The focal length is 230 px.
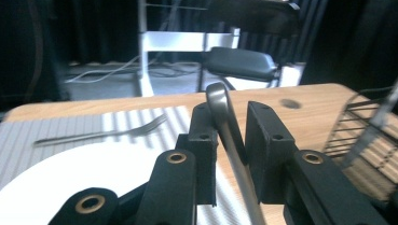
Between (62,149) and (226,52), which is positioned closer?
(62,149)

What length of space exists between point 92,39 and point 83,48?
10.9 centimetres

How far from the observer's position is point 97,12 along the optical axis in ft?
6.249

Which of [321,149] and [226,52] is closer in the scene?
[321,149]

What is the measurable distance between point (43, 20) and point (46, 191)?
4.277 ft

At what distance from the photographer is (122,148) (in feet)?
1.095

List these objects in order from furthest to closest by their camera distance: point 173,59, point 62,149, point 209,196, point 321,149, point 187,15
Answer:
point 173,59 → point 187,15 → point 321,149 → point 62,149 → point 209,196

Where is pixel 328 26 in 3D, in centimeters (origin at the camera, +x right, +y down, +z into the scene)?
(75.5, -50.3, 132.8)

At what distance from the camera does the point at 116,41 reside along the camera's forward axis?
206.9 centimetres

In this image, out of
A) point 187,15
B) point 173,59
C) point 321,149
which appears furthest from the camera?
point 173,59

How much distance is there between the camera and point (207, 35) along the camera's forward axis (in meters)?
1.166

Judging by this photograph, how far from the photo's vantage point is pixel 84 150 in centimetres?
32.3

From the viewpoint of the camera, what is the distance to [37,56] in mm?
1323

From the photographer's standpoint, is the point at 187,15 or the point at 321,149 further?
the point at 187,15

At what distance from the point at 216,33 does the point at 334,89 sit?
1.441 metres

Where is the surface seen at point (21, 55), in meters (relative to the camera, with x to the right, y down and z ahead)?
(-0.956, -0.308, 1.297)

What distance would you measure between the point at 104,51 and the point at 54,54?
0.740m

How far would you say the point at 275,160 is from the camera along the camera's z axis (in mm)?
76

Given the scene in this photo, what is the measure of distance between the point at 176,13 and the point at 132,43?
1.535ft

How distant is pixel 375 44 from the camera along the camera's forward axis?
1.319 metres

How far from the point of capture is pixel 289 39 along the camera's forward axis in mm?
1051

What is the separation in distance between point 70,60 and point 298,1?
2135mm

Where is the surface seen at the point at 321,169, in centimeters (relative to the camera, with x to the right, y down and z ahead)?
(3.5, 1.6, 6.4)
